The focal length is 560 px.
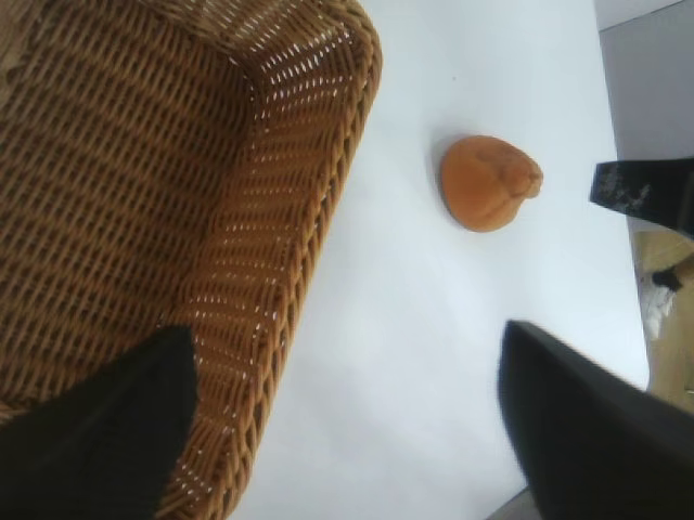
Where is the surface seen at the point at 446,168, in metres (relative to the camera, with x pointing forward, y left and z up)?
(0.472, -0.077, 0.066)

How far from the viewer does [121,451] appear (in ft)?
0.287

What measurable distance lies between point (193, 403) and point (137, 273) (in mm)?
201

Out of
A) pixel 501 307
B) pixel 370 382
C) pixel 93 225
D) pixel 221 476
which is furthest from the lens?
pixel 501 307

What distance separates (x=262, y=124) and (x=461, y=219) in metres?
0.209

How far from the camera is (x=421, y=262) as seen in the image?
1.511 ft

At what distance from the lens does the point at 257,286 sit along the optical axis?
0.284 meters

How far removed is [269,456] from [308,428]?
0.109ft

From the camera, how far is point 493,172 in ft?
1.513

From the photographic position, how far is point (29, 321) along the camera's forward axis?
0.890 ft

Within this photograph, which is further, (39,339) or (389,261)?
(389,261)

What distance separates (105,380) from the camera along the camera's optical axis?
9.2 centimetres

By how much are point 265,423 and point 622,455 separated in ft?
0.669

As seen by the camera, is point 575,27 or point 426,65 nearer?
point 426,65

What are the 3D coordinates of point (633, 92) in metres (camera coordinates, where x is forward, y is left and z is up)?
(0.739, -0.366, 0.203)

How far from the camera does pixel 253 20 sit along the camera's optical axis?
1.040ft

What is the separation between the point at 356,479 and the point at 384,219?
196 mm

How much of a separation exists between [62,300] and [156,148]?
9.4cm

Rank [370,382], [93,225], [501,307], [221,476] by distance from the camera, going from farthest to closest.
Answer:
1. [501,307]
2. [370,382]
3. [93,225]
4. [221,476]

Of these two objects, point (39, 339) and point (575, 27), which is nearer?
point (39, 339)

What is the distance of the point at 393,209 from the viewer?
0.440 metres

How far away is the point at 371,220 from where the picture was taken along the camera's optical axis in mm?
425

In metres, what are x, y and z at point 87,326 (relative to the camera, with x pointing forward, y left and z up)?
(0.288, 0.137, -0.041)
